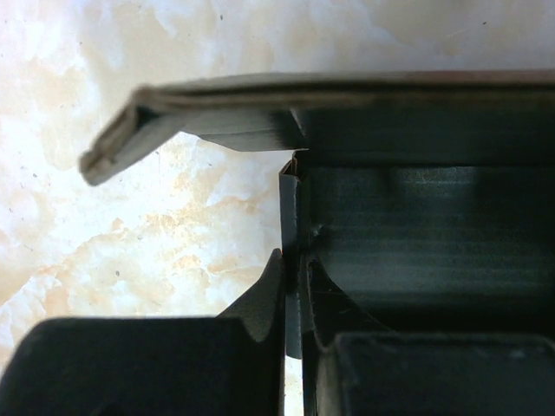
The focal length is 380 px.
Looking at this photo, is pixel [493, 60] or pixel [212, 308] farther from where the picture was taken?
Pixel [212, 308].
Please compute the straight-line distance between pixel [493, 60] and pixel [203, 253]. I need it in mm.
About 142 millimeters.
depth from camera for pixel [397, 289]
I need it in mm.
About 163 millimeters.
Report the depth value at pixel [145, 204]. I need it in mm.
About 170 millimeters.
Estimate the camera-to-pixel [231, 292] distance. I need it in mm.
About 179 millimeters.
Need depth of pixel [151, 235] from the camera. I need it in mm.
About 175 millimeters.
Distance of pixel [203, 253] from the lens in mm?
About 174 millimeters.
